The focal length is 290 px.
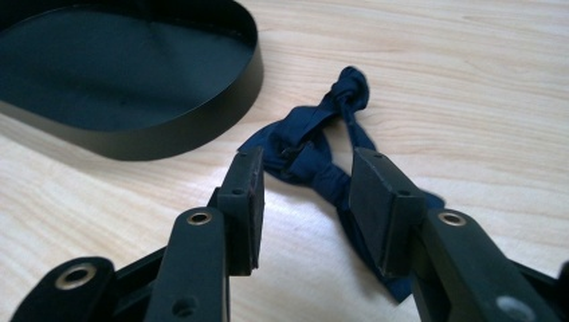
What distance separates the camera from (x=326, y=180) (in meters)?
0.146

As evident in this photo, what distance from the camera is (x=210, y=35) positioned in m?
0.256

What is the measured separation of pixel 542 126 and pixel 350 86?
0.404ft

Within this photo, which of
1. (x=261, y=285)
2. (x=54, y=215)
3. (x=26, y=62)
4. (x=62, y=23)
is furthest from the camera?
(x=62, y=23)

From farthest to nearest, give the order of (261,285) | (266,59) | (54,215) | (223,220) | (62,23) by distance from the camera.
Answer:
(62,23) > (266,59) > (54,215) > (261,285) > (223,220)

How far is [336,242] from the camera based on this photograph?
0.145 metres

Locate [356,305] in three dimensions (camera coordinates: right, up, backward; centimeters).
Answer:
(3.2, -6.3, -12.8)

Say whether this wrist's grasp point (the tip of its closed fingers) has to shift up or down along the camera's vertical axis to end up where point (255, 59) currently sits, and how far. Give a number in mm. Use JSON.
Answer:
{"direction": "up", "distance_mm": 76}

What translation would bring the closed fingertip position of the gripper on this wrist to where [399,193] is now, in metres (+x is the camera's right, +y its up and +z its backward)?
(0.021, 0.000, 0.038)

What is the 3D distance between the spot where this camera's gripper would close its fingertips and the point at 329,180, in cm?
3.6

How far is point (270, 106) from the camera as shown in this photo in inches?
8.00

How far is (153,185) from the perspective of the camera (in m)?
0.173

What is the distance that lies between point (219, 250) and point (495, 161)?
0.170 metres

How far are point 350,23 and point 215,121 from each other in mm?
159

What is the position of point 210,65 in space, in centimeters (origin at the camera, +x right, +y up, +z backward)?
(-5.9, 7.8, -23.3)

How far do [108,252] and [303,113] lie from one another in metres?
0.127

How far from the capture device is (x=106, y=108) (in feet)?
0.702

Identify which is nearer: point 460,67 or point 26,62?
point 460,67

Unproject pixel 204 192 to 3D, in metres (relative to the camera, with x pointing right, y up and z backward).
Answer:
(-0.045, -0.018, -0.168)

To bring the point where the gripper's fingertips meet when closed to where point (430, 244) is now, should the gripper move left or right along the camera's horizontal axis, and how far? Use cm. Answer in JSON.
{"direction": "right", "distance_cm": 2.5}

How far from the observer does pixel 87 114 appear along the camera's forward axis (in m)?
0.212

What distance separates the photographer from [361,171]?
95 mm

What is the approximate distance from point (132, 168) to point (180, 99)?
0.201 ft

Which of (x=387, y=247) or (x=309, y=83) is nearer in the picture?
(x=387, y=247)

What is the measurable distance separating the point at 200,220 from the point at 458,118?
178 millimetres

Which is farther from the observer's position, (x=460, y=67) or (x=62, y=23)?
(x=62, y=23)

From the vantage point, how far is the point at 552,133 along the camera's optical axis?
0.564 ft
